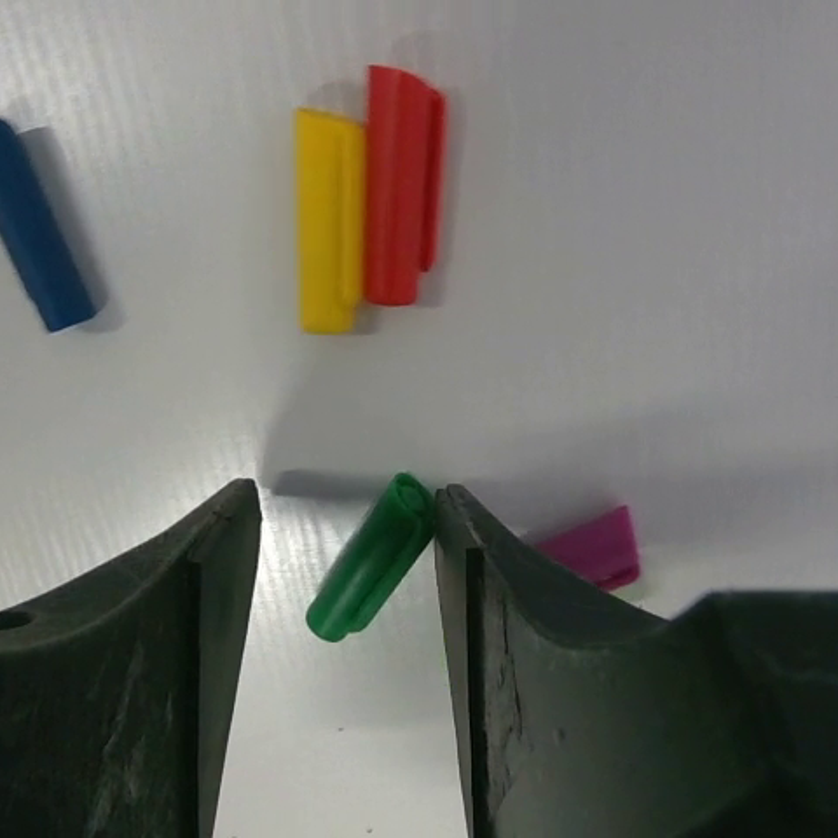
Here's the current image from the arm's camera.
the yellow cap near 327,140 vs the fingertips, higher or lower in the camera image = higher
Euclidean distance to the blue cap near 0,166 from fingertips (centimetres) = 9.8
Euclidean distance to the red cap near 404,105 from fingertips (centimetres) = 7.7
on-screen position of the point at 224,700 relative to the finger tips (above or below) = below
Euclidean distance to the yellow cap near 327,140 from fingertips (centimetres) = 7.1
